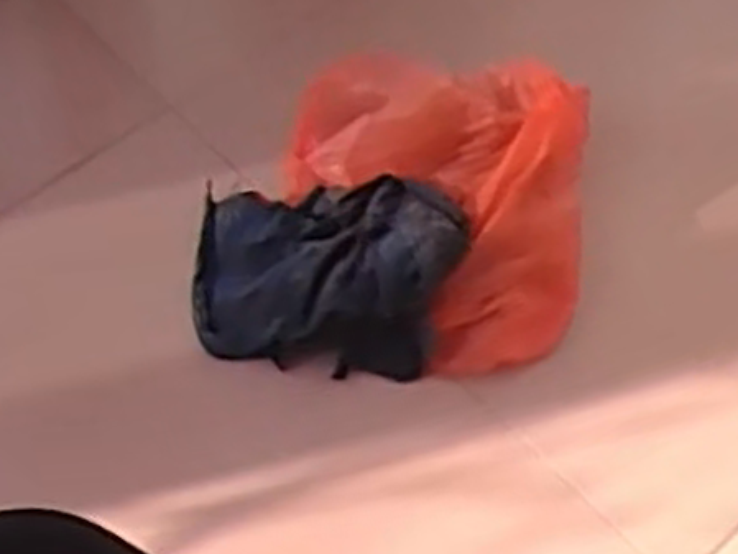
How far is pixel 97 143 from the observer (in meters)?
1.231

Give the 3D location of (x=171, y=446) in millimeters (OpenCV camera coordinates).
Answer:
(-159, 136, 1059)

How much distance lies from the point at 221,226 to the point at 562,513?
0.361 meters

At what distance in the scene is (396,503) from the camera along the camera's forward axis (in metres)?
1.005

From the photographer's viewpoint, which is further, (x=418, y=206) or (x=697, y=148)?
(x=697, y=148)

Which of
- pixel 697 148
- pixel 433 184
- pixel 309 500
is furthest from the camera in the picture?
pixel 697 148

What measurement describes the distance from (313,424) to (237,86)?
1.403ft

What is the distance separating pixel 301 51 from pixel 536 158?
338mm

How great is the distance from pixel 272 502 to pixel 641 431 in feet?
0.978

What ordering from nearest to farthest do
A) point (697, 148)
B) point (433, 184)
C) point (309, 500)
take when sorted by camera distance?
1. point (309, 500)
2. point (433, 184)
3. point (697, 148)

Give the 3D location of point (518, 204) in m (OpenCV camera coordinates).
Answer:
(0.119, -0.058, 1.058)

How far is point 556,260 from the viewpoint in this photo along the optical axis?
106.5 cm

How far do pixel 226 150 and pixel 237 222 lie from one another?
11.3 centimetres

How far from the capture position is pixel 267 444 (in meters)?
1.043

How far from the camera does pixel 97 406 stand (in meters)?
1.076

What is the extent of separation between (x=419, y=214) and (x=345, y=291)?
0.093 meters

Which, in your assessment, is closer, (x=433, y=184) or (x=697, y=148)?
(x=433, y=184)

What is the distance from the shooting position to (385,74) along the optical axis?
3.618 ft

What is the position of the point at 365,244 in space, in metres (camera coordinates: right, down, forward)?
(-0.003, -0.026, 1.054)

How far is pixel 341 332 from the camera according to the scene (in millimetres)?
1042

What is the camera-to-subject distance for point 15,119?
123.5cm

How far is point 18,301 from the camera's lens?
110.8 centimetres
